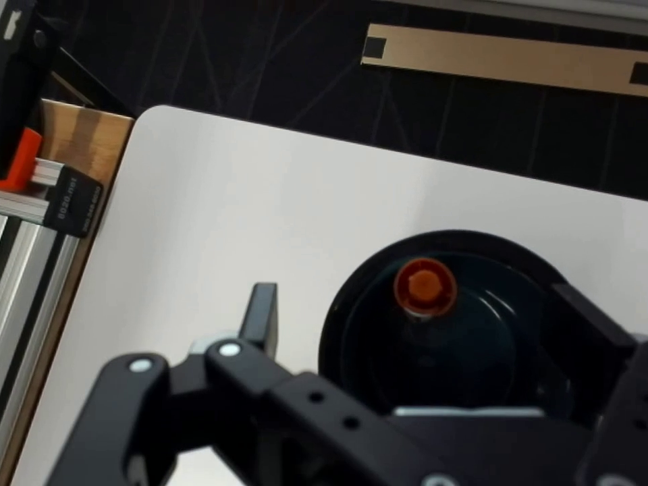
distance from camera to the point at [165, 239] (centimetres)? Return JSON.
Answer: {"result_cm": 31.1}
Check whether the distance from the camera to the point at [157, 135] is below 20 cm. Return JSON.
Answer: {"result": false}
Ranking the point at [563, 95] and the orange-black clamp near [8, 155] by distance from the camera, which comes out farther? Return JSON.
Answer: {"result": "point at [563, 95]"}
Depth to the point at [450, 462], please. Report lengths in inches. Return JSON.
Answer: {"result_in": 3.0}
